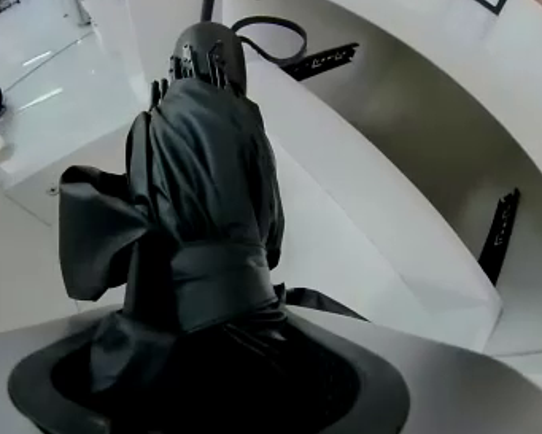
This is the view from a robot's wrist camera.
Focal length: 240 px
Compute the depth of the open drawer @ column 393, row 207 in camera coordinates. Answer in centimetres. Digits only.
Answer:
22.0
Measured from the camera, is the spot at pixel column 42, row 255 farther than the folded black umbrella @ column 202, row 175?
Answer:
Yes
how much farther is the spot at pixel column 387, row 312 compared to the spot at pixel column 5, row 189
Answer in centimetres. Digits only.
Answer:
12.0
Distance of the spot at pixel column 3, row 77 from the lens in centimetres? Digits only.
Answer:
83.8
Which one's further back, the spot at pixel column 54, row 156 or the spot at pixel column 48, row 124?
Answer:
spot at pixel column 48, row 124
Say how far the spot at pixel column 3, row 77 is from the open drawer @ column 393, row 207. Answer in centimetres. Digits only.
Answer:
220.8
